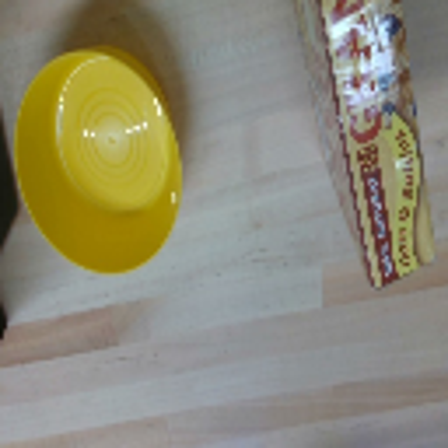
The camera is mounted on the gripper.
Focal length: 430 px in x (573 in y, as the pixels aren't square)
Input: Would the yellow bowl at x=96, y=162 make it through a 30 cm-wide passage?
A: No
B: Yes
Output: B
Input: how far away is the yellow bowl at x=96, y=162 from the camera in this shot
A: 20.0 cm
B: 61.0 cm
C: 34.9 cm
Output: C
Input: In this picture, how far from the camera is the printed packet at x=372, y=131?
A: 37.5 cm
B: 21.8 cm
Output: B
